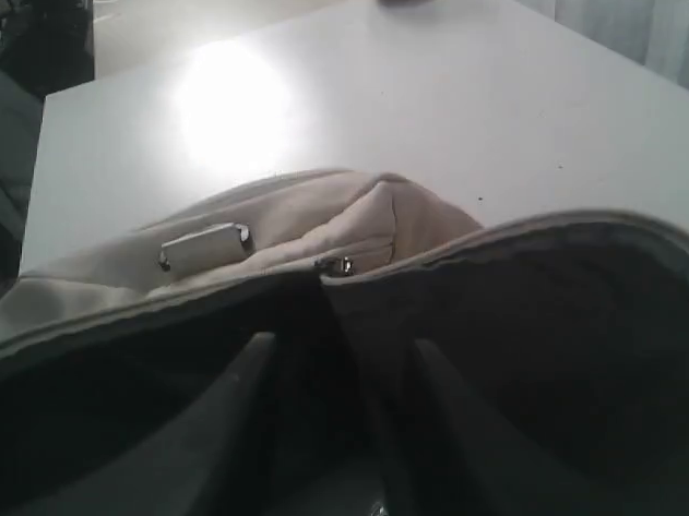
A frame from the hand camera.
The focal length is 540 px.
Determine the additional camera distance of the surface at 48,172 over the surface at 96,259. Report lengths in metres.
0.447 m
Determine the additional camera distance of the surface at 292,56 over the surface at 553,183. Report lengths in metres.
0.339 m
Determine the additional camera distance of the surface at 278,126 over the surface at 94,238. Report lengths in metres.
0.105 m
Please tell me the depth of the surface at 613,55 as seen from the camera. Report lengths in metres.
0.704 m
